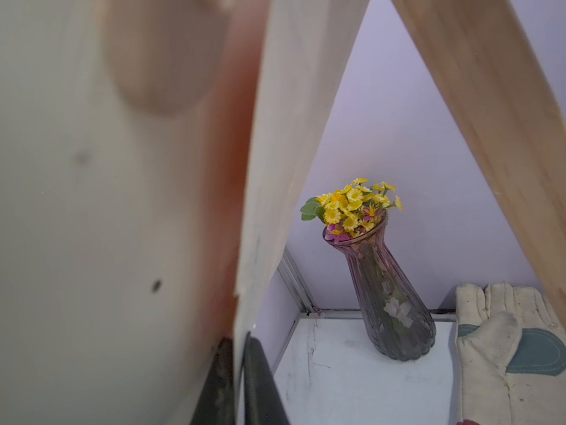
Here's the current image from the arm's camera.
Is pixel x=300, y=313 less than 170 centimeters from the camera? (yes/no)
yes
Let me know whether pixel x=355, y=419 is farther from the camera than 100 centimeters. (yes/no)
no
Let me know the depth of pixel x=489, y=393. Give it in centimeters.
39.3 centimeters
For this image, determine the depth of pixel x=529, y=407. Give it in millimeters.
371 millimeters
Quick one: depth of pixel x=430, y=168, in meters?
0.476 meters
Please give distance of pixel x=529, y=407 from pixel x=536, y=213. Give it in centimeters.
35.3 centimeters
